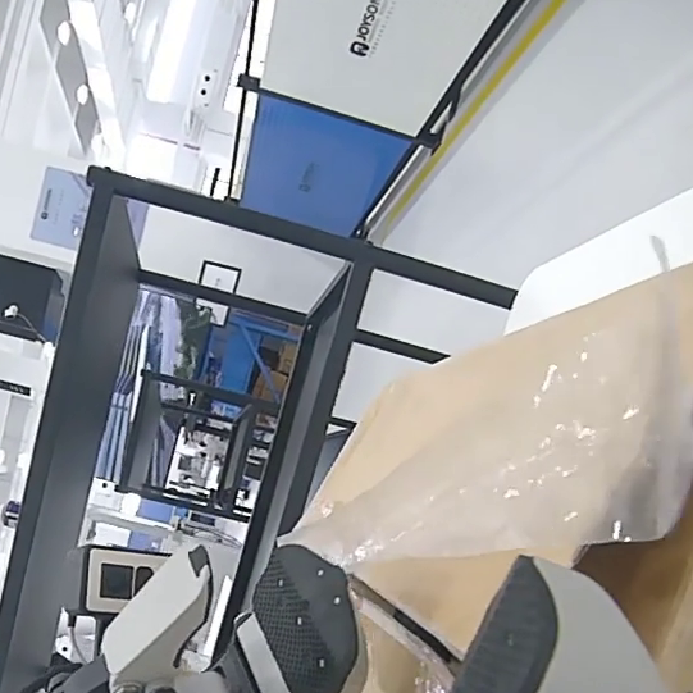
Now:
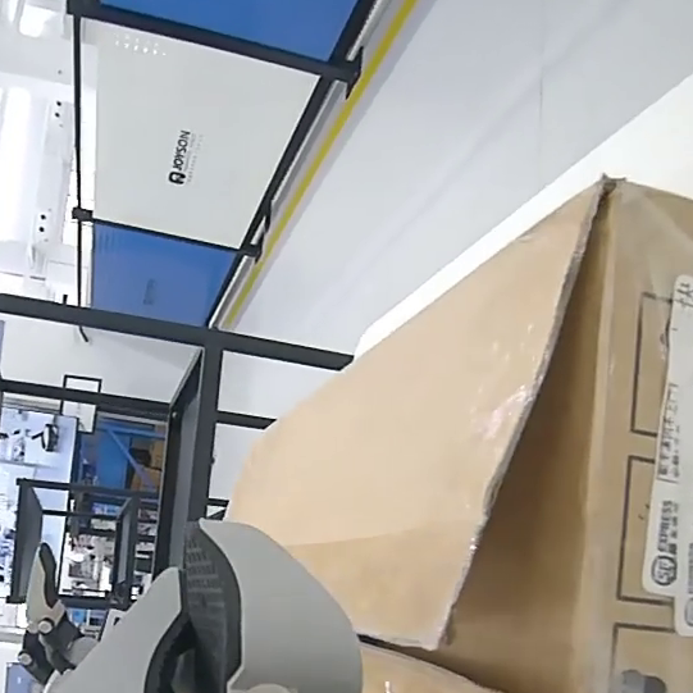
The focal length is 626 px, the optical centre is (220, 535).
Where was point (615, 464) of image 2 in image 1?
out of view
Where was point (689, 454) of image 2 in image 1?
out of view
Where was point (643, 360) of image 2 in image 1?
out of view
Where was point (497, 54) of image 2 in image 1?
out of view
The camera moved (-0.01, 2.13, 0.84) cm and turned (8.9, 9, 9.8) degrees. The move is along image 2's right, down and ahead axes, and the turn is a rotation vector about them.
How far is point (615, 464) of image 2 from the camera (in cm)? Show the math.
In image 1: out of view, so can't triangulate
Estimated depth ≈ 14.1 cm
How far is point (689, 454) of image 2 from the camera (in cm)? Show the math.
In image 1: out of view, so can't triangulate
Estimated depth ≈ 14.4 cm
